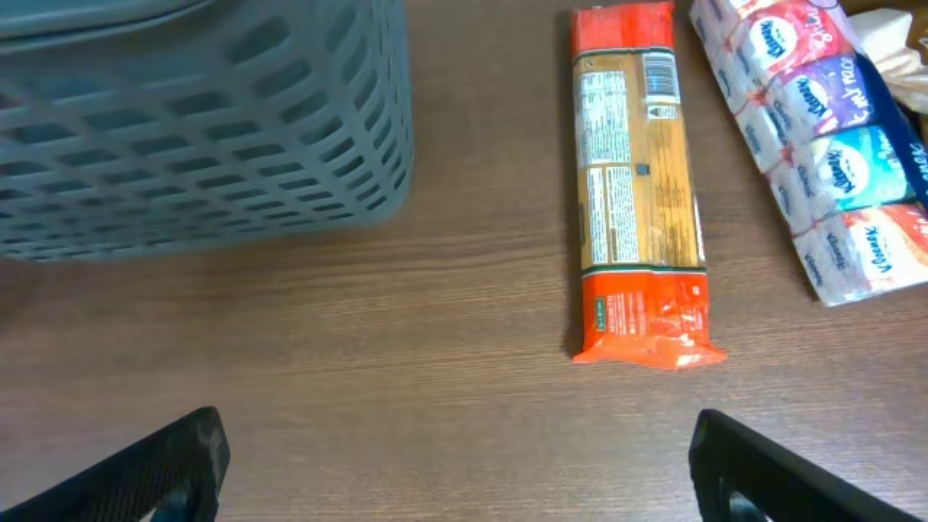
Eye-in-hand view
**Tell me the x, y, z offset in millimeters from the gripper's fingertips to the orange snack pack, along camera axes x right, y down, z forward.**
(128, -16, 227)

**What is the vector from the point where the gripper's fingertips close together to the barcode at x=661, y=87? Camera axes: x right, y down, z forward. Unit: millimeters.**
(160, -171, 274)

